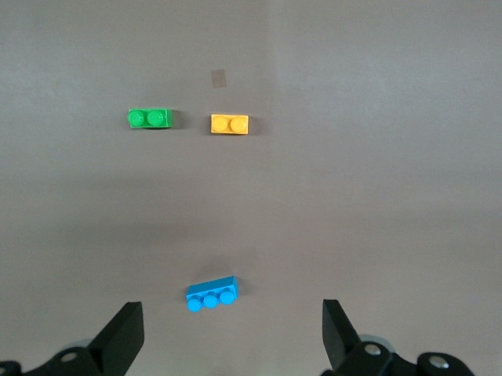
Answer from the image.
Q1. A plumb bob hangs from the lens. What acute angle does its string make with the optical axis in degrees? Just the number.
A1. 12

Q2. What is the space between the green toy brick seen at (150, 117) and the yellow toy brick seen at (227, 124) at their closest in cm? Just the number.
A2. 7.1

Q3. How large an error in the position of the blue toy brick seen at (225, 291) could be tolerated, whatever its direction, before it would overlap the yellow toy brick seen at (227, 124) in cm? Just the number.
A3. 28.1

